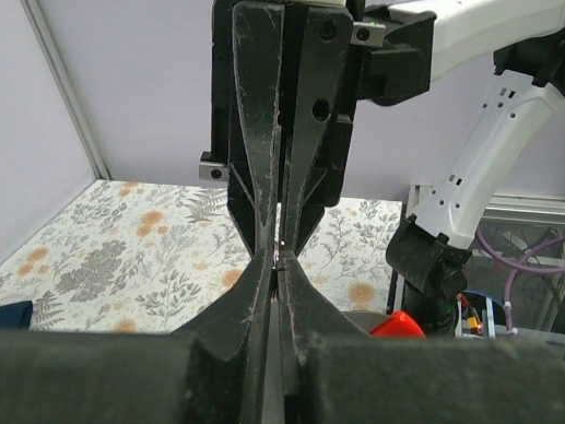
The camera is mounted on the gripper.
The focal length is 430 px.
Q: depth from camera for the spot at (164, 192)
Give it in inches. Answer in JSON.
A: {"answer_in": 36.5}
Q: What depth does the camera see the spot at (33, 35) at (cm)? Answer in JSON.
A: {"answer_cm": 84.1}
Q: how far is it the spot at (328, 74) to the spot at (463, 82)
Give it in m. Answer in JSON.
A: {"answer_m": 0.615}
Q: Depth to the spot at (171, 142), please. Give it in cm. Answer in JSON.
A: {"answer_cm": 94.0}
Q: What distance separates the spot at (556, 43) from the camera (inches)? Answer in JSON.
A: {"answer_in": 15.7}
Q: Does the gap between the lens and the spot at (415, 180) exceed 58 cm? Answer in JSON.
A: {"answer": true}
